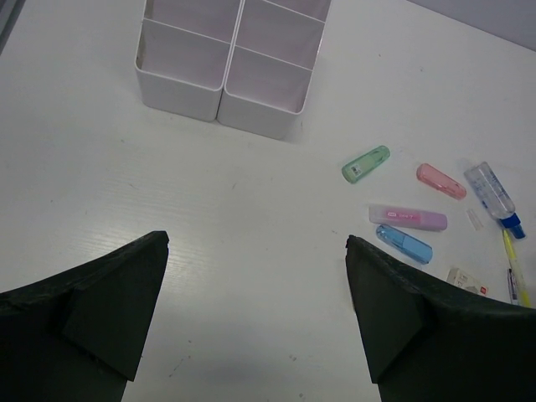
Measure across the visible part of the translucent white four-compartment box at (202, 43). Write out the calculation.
Actual size ≈ 18.7 cm
Edge pixels: (141, 28), (312, 71)
Size in pixels = √((312 - 141)² + (71 - 28)²) = 176 px
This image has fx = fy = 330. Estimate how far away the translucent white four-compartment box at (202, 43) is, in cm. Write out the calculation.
Distance = focal length × actual size / size in pixels = 330 × 18.7 / 176 = 35.1 cm
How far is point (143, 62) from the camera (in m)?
0.355
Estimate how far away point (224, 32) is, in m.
0.360
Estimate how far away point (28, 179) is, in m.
0.348
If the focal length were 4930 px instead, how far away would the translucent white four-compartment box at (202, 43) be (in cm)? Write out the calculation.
Distance = focal length × actual size / size in pixels = 4930 × 18.7 / 176 = 523.8 cm
